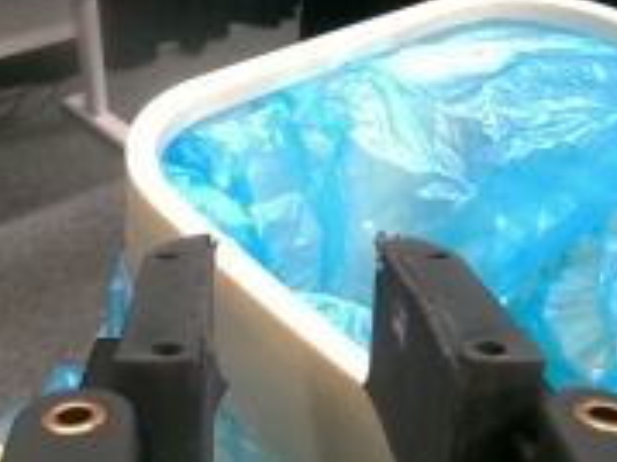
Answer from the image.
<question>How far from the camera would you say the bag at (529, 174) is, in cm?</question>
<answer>Estimated at 21.5 centimeters.</answer>
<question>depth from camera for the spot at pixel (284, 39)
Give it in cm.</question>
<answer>Somewhere near 251.1 centimeters.</answer>
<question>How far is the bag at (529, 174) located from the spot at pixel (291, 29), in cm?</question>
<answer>Straight line: 246.7 centimeters.</answer>
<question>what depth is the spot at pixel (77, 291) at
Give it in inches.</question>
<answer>57.0 inches or so.</answer>
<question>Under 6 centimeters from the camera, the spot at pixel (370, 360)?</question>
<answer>no</answer>
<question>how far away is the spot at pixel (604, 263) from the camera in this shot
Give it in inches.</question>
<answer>About 8.6 inches.</answer>
